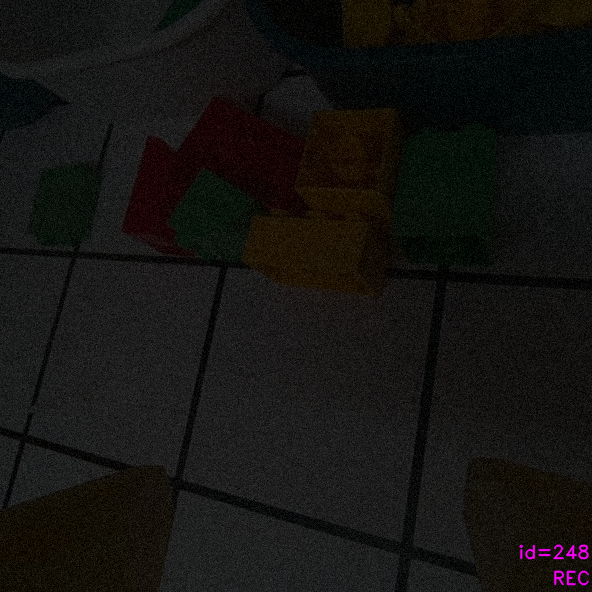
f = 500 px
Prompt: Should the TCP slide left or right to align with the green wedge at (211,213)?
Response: Pretty sure it's left.

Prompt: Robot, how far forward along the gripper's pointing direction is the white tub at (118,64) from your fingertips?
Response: 166 mm.

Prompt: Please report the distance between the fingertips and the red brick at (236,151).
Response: Roughly 164 mm.

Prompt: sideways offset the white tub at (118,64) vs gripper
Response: Maybe 82 mm to the left.

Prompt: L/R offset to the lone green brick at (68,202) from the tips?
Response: About 129 mm to the left.

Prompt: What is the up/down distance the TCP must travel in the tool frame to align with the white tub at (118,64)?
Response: Looks like 71 mm up.

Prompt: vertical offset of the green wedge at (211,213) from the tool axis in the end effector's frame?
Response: Just 16 mm up.

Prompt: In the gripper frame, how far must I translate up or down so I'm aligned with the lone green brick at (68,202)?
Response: Estimate: 5 mm up.

